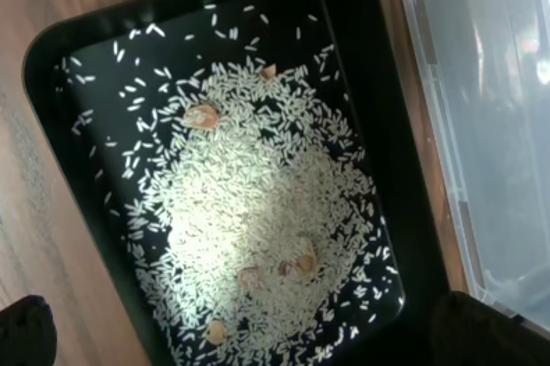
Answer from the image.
What's the approach-axis offset to the rice at column 251, row 213 from the fingertips?
16.8 cm
